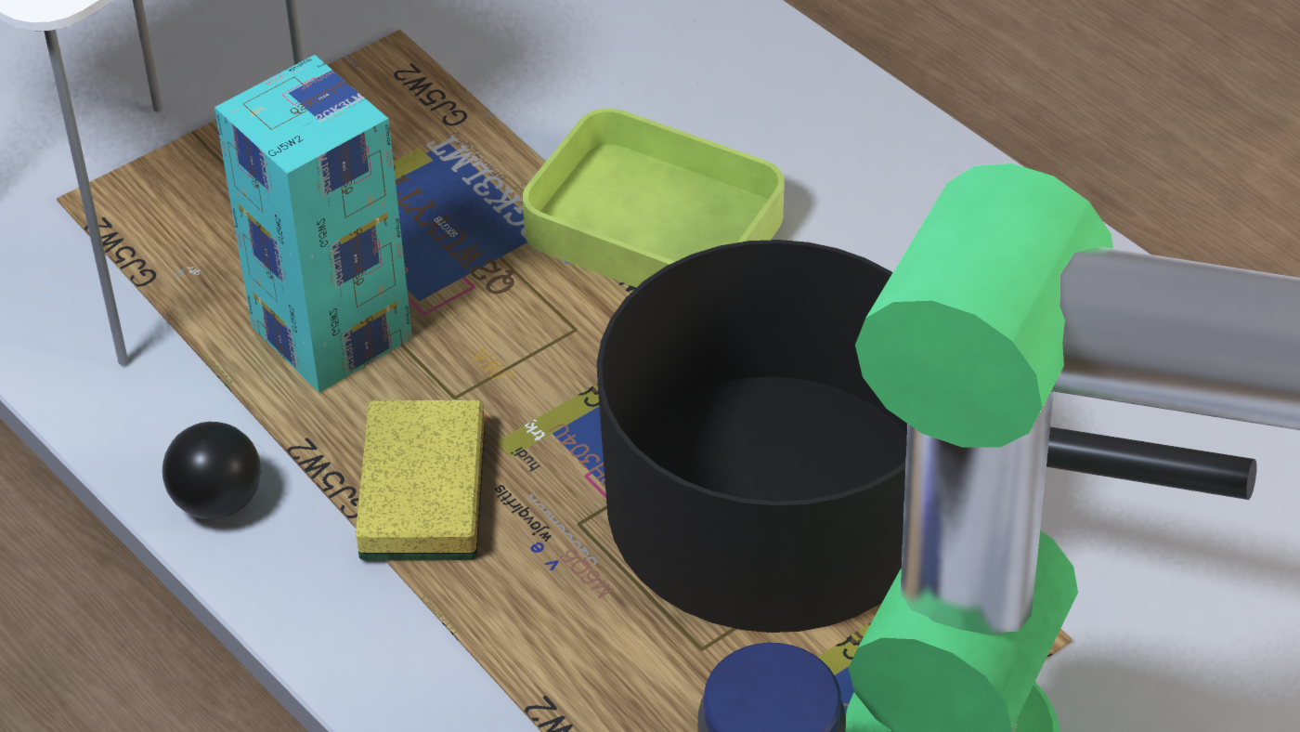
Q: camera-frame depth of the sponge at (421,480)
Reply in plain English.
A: Roughly 160 cm.
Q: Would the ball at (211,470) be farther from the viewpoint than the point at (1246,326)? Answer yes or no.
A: yes
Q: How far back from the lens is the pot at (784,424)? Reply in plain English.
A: Somewhere near 166 cm.
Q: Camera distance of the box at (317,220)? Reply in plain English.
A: Estimated at 159 cm.
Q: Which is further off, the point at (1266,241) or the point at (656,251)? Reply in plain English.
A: It's the point at (1266,241).
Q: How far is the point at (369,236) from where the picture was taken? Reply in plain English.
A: Roughly 163 cm.
